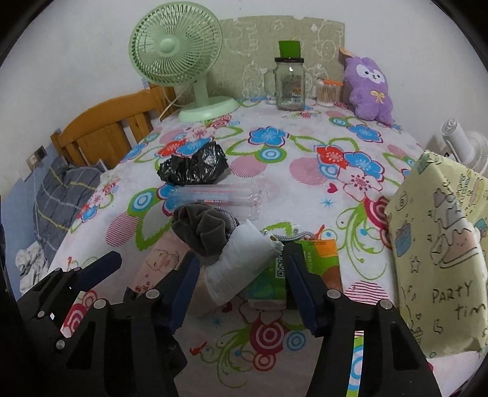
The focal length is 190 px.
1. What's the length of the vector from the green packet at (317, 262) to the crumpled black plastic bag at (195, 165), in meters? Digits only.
0.19
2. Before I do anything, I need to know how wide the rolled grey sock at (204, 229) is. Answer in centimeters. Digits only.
4
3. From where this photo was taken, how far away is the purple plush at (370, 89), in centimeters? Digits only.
32
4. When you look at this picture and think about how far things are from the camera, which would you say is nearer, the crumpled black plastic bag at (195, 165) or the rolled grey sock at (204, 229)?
rolled grey sock
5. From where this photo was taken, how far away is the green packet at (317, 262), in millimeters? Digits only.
134
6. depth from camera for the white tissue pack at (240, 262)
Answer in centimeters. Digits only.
12
